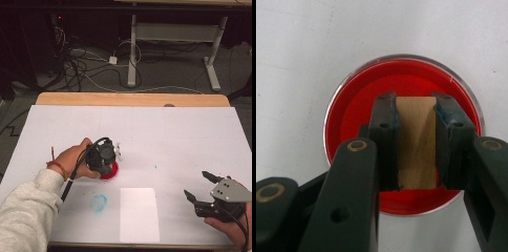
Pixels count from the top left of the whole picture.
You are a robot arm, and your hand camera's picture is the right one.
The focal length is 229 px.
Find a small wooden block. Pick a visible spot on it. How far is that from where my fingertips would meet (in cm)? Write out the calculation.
Where the fingertips would meet: at (411, 116), depth ≈ 10.8 cm
Small wooden block: at (416, 142), depth ≈ 9.4 cm
Ahead = object depth - fingertip depth = 9.4 - 10.8 = -1.4 cm
Right of the fingertips ≈ 0.1 cm
Down from the fingertips ≈ 1.1 cm
Distance = sqrt(ahead^2 + right^2 + down^2) = sqrt((-1.4)^2 + 0.1^2 + 1.1^2) = 1.8 cm
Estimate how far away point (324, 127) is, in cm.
11.4
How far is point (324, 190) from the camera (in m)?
0.06
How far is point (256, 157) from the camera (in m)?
0.14
